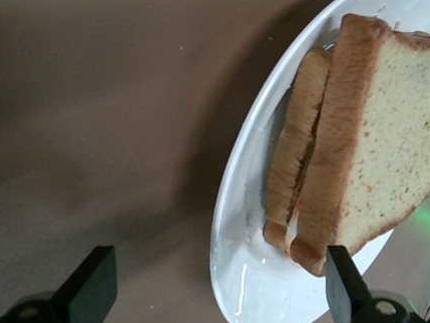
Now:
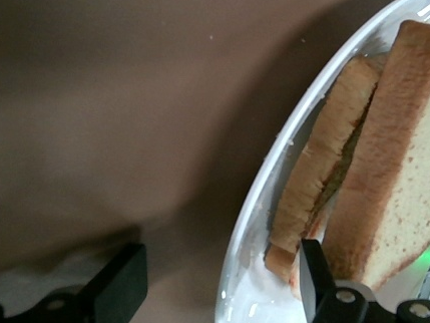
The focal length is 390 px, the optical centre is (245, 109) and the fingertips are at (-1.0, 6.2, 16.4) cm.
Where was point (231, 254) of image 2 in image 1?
[214, 232]
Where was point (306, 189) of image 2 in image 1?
[287, 168]
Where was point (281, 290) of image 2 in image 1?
[283, 261]
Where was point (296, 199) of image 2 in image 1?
[280, 178]
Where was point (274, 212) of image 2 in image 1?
[265, 191]
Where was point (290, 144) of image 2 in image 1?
[264, 131]
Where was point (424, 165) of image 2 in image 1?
[386, 137]
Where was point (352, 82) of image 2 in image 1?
[310, 72]
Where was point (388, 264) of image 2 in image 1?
[365, 228]
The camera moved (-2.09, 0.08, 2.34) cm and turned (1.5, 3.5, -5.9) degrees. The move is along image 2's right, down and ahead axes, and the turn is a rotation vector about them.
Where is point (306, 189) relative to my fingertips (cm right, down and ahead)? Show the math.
Match in image 1: (287, 168)
Lens distortion: small
Corrected for the turn = (287, 168) rotated by (-1.5, -3.5, 5.9) degrees = (256, 181)
Shift in x = 256 - 306 = -50 px
Pixels from centre = 256 - 245 = 11 px
Depth = (focal length * move right - pixels from centre * move ahead) / shift = (390 * (-2.09) - 11 * 2.34) / (-50) = (-815.1 - 25.74) / (-50) = -840.84 / (-50) = 16.8 cm
Right of the camera = (x - centre x) * depth / focal length = (306 - 245) * 16.8 / 390 = 2.6 cm
Down from the camera = (y - centre y) * depth / focal length = (189 - 109) * 16.8 / 390 = 3.4 cm
From the fingertips = (right, down, depth) - fingertips = (2.6, 3.4, 16.8) - (-1.0, 6.2, 16.4) = (3.6, -2.8, 0.4) cm
Between the fingers? no
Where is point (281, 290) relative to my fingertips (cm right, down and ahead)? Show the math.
Match in image 1: (283, 261)
Lens distortion: small
Corrected for the turn = (283, 261) rotated by (-1.5, -3.5, 5.9) degrees = (243, 274)
Shift in x = 243 - 281 = -38 px
Pixels from centre = 243 - 245 = -2 px
Depth = (focal length * move right - pixels from centre * move ahead) / shift = (390 * (-2.09) - (-2) * 2.34) / (-38) = (-815.1 - (-4.68)) / (-38) = -810.42 / (-38) = 21.3 cm
Right of the camera = (x - centre x) * depth / focal length = (281 - 245) * 21.3 / 390 = 2.0 cm
Down from the camera = (y - centre y) * depth / focal length = (290 - 109) * 21.3 / 390 = 9.9 cm
From the fingertips = (right, down, depth) - fingertips = (2.0, 9.9, 21.3) - (-1.0, 6.2, 16.4) = (3.0, 3.7, 4.9) cm
Between the fingers? no
